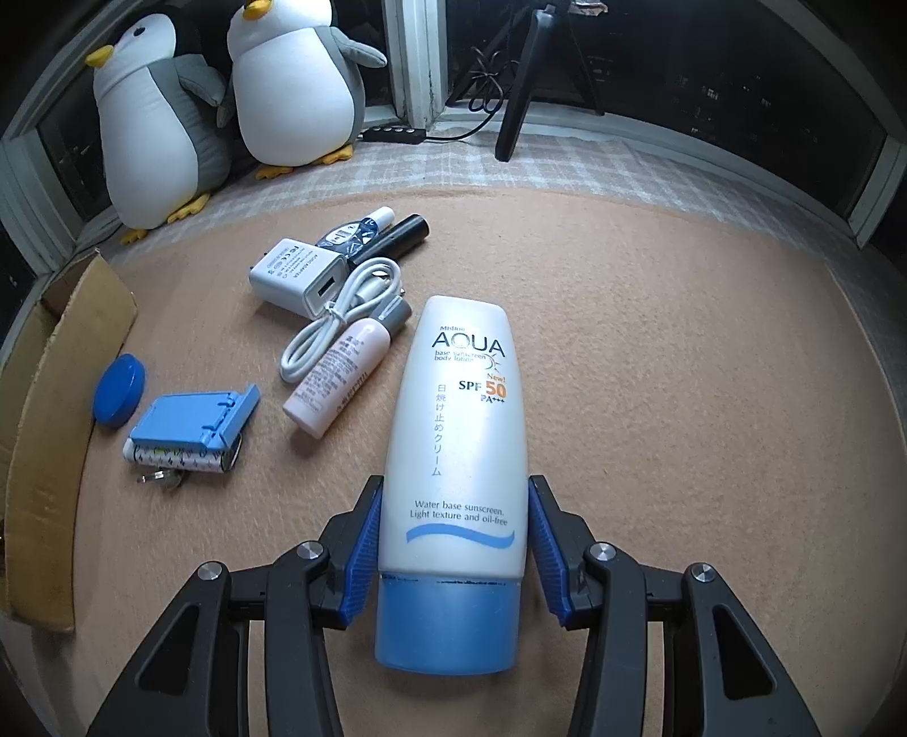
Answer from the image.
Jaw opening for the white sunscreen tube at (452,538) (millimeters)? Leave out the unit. 44
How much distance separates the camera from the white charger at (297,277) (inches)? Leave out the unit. 6.1
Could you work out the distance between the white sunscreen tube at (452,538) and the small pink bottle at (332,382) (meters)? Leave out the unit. 0.077
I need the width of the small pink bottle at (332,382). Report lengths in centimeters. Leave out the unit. 2.0
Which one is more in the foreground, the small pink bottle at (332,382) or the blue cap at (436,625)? blue cap
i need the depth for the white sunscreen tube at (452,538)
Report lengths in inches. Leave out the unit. 3.5
